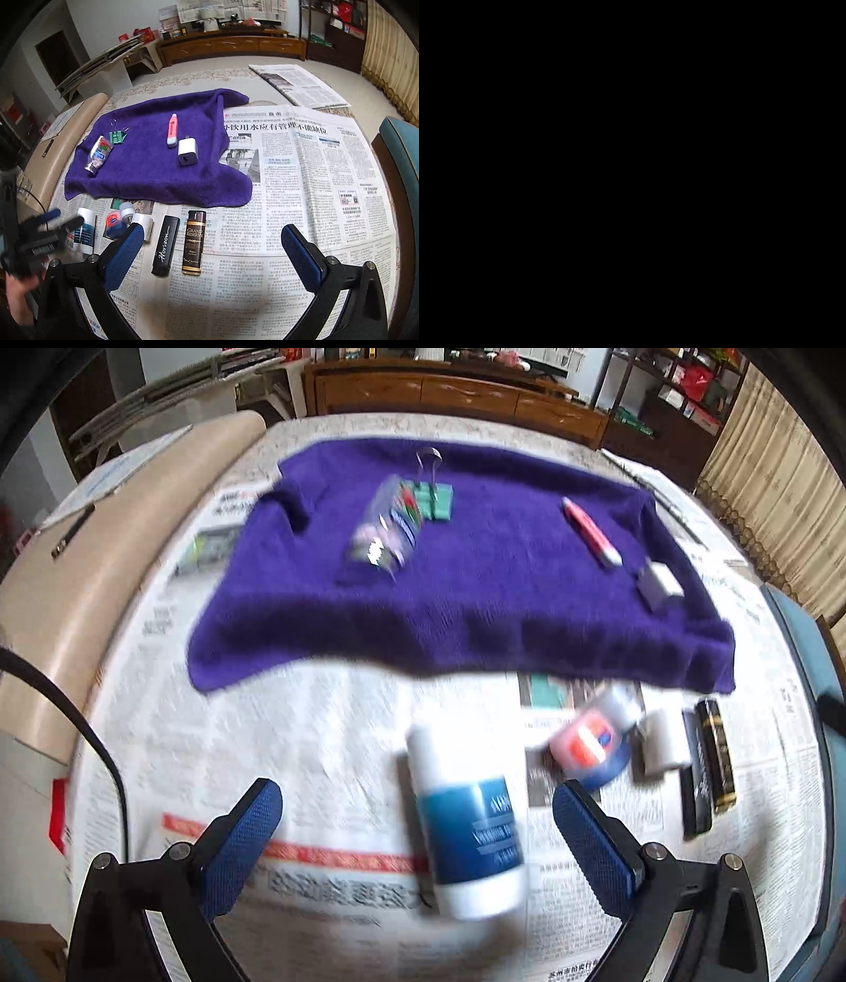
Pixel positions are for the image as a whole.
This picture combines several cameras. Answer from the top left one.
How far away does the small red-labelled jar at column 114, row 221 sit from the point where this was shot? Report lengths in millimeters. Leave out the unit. 193
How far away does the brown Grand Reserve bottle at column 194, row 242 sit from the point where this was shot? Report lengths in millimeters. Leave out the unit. 175
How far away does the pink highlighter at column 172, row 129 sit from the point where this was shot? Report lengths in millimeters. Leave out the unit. 271
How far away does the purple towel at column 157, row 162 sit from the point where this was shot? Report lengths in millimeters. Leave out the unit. 252
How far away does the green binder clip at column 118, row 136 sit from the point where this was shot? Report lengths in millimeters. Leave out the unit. 295
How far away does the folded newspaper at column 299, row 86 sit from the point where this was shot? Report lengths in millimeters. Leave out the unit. 322
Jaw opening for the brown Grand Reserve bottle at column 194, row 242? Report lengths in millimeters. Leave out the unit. 23
